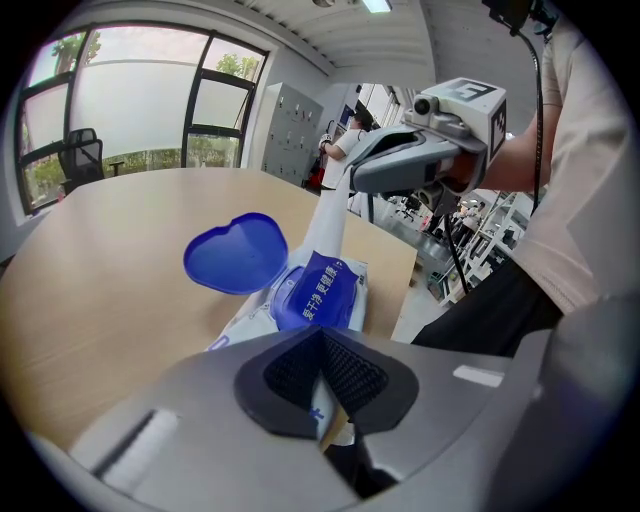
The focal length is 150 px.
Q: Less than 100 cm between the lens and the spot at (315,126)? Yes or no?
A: no
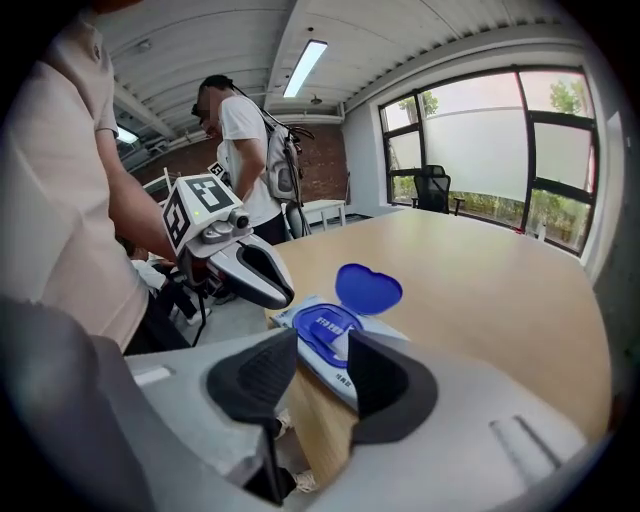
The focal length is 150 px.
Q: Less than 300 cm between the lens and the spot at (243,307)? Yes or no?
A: yes
